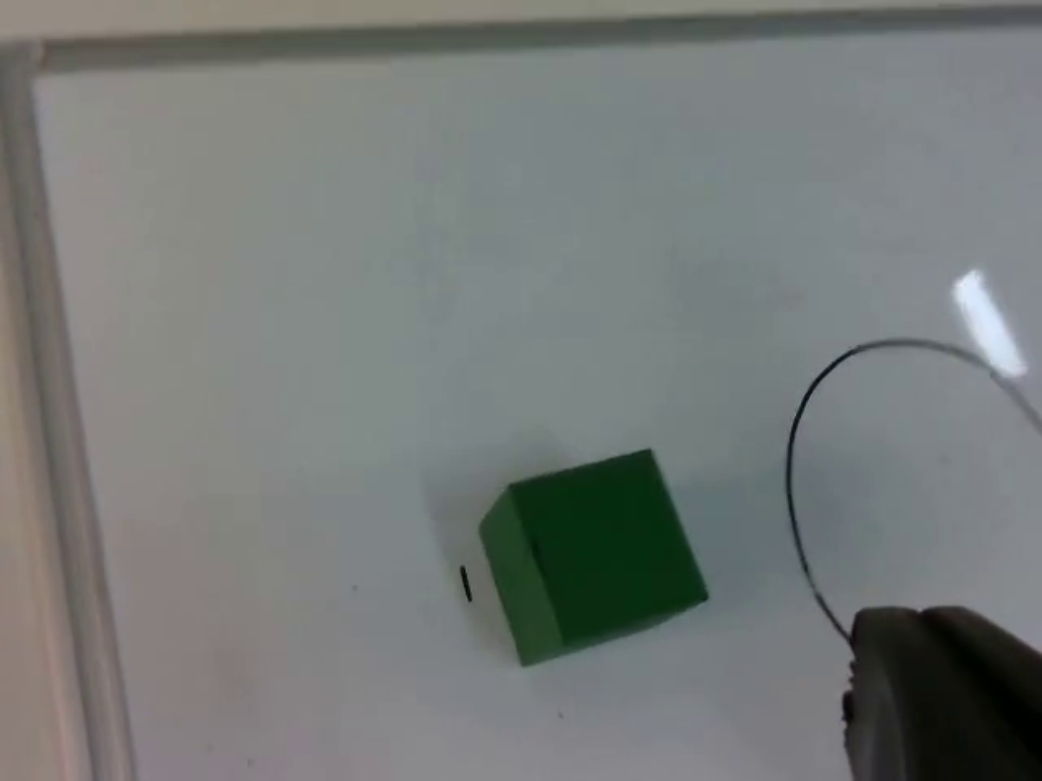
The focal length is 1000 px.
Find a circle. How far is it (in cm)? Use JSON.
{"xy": [790, 490], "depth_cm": 37.8}
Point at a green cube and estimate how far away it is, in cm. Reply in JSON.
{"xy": [595, 555], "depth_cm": 29.2}
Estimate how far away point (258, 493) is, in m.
0.327
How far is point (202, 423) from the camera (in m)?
0.333
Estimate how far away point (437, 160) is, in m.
0.408
